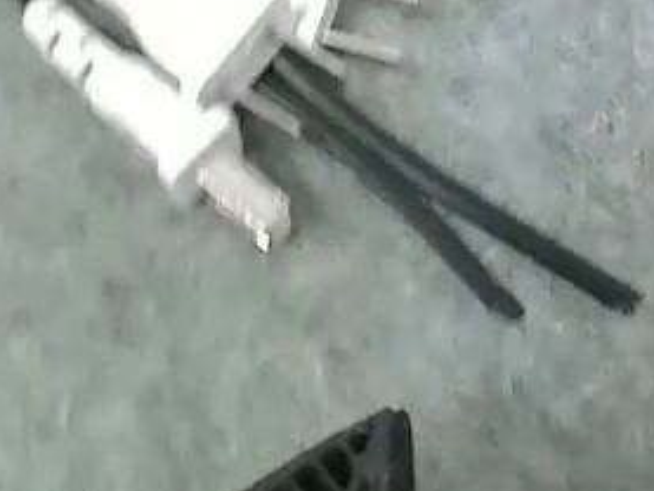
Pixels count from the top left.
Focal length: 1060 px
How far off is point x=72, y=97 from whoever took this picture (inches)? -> About 7.6 inches from the camera.
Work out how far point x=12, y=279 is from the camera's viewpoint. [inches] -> Somewhere near 7.2 inches.
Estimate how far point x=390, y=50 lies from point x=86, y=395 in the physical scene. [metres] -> That's roughly 0.081 metres.
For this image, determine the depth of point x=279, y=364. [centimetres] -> Point x=279, y=364 sits about 18.1 centimetres away.
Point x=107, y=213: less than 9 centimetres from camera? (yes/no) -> No.
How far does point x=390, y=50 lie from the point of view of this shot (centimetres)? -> Somewhere near 20.0 centimetres.
